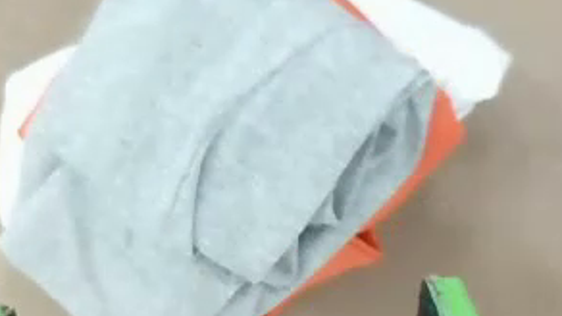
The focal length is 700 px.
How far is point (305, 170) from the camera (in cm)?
32.3
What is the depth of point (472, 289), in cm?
41.7
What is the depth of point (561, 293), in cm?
40.5
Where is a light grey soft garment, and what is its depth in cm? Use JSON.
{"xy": [228, 124], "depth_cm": 32.9}
